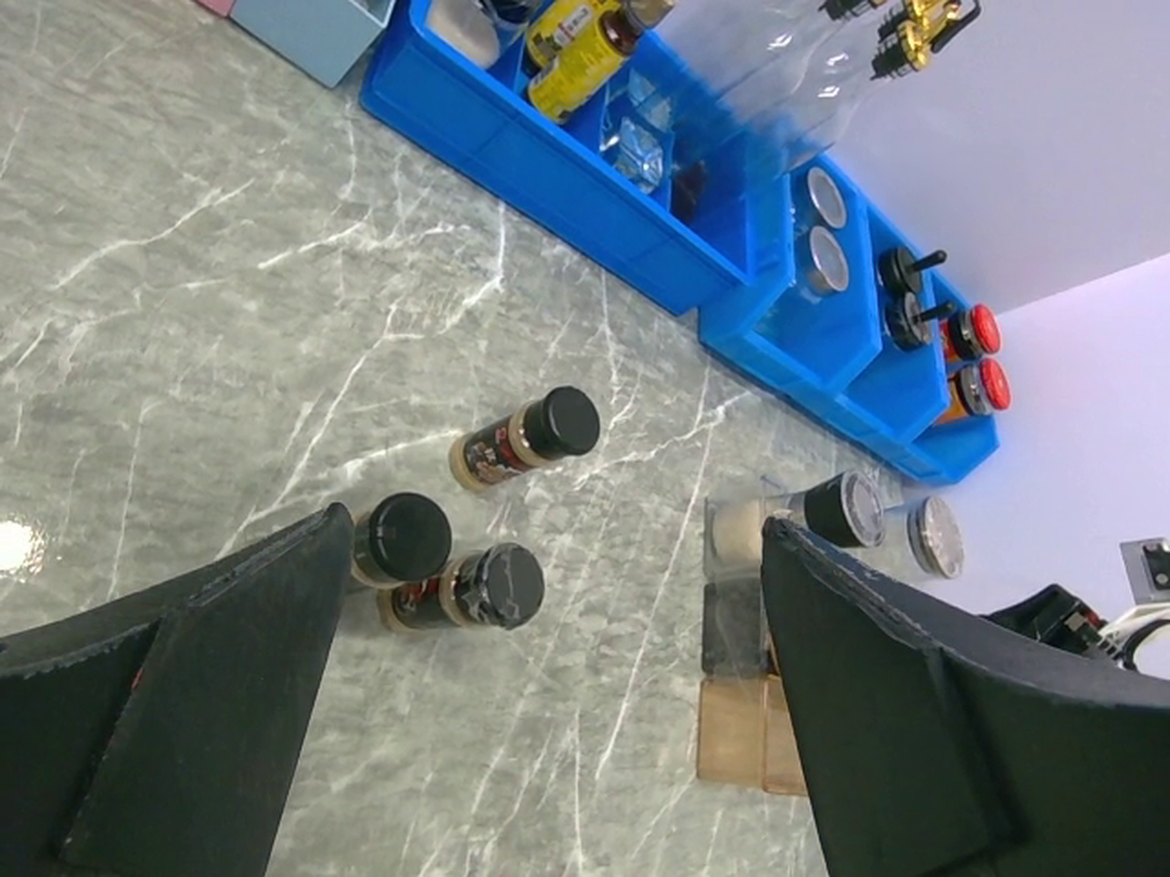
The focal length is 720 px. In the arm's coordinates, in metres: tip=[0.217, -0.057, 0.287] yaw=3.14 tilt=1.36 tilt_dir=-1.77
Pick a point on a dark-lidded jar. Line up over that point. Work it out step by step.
Dark-lidded jar: pixel (554, 428)
Spot straight below the gripper: (183, 642)
Error right in the image ≈ 0.138 m
Error up in the image ≈ 0.120 m
Image right, in the arm's axes = (cos(yaw), sin(yaw)) = (cos(3.14), sin(3.14)) = (-1.000, 0.002)
Image up, in the arm's axes = (-sin(yaw), cos(yaw)) = (-0.002, -1.000)
Move = error right × image right + error up × image up = 0.138 × (-1.000, 0.002) + 0.120 × (-0.002, -1.000) = (-0.138, -0.120) m
New position = tip + move = (0.217, -0.057) + (-0.138, -0.120) = (0.079, -0.177) m
Distance to move = √((-0.138)² + (-0.120)²) = 0.183 m
Already lined up (within 0.02 m)? 0.183 ≥ 0.02, so no
